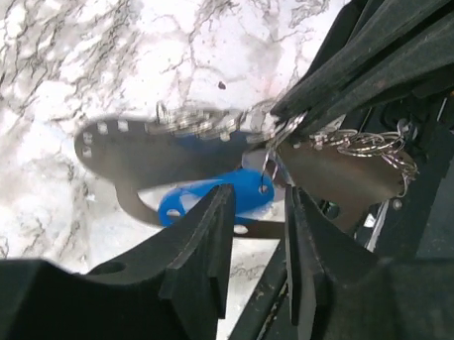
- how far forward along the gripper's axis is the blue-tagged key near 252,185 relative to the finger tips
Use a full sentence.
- The axial distance from the jaws to the blue-tagged key near 252,185 is 6 millimetres.
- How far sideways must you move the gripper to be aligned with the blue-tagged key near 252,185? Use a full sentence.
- The lateral offset of the blue-tagged key near 252,185 from the gripper fingertips is 3 millimetres left.
